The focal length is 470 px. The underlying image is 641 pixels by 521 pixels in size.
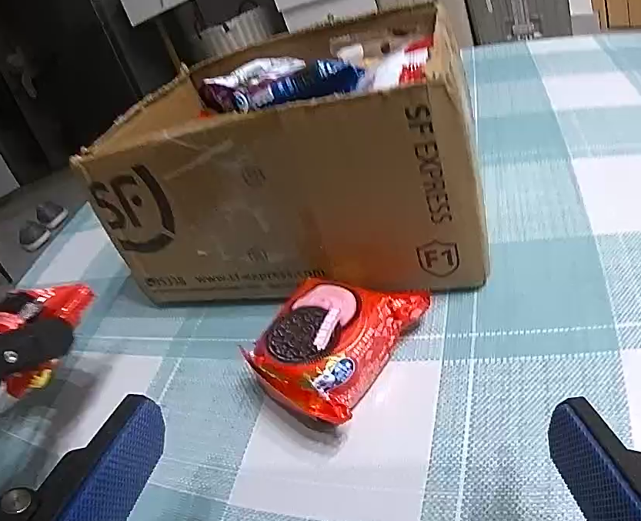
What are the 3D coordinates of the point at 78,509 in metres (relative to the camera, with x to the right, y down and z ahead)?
(-0.045, 0.045, 0.069)

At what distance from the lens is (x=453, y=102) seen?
0.545 feet

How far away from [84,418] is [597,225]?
12.55 inches

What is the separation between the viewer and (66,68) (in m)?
2.086

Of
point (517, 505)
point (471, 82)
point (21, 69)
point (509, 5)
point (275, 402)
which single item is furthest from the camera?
point (21, 69)

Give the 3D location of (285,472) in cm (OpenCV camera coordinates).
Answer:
(-1.6, 8.9, 18.3)

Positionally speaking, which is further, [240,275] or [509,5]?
[509,5]

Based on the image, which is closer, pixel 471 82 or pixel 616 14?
pixel 471 82

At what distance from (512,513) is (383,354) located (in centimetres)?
8.9

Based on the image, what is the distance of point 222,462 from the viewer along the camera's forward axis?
19.7 cm

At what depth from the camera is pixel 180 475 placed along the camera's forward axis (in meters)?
0.197

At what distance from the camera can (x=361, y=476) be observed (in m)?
0.172

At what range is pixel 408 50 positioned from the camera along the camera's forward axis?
0.760ft

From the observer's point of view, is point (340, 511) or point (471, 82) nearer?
point (340, 511)

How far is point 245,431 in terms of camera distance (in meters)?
0.207

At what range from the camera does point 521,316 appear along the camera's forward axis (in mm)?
203

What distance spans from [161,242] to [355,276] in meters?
0.112

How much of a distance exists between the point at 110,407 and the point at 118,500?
187 mm

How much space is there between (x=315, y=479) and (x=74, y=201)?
2.427 m

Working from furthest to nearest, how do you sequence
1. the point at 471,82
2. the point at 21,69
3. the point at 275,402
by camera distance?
the point at 21,69 > the point at 471,82 > the point at 275,402

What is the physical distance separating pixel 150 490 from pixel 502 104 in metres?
0.385

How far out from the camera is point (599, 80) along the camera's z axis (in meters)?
0.359

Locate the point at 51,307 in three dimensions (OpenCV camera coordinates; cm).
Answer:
(-13.6, 2.3, 20.9)
